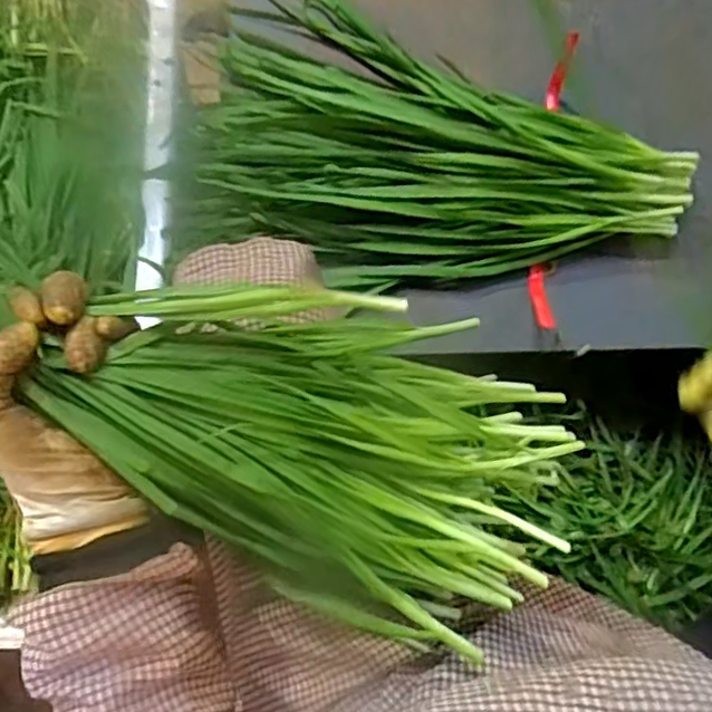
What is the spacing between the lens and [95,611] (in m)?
0.36

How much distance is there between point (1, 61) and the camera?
0.69 metres

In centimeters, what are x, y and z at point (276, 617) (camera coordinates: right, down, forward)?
(-5.2, 17.1, 44.7)

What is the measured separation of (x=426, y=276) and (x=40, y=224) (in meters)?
0.35

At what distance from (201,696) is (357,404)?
18.3 cm

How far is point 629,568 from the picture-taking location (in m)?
0.71

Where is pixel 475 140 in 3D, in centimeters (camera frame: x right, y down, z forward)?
(10.4, -18.7, 62.2)

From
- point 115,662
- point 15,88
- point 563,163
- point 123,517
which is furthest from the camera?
point 15,88

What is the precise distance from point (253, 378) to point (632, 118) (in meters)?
0.57

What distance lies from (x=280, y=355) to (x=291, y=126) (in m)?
0.32

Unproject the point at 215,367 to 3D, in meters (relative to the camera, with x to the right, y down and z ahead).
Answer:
(-0.078, 0.007, 0.389)

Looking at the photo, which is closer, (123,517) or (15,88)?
(123,517)

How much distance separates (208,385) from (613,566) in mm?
512

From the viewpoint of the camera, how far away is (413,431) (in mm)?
392

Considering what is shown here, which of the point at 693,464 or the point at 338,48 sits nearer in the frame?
the point at 338,48

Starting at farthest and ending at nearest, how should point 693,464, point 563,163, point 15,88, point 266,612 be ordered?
point 693,464 → point 15,88 → point 563,163 → point 266,612

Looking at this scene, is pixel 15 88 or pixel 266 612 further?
pixel 15 88

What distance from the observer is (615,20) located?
29.62 inches

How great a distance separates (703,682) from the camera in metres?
0.31

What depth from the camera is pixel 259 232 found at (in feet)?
2.09

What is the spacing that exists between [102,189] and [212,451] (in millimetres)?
404

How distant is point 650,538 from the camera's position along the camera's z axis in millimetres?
734

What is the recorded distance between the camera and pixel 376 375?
0.41 metres
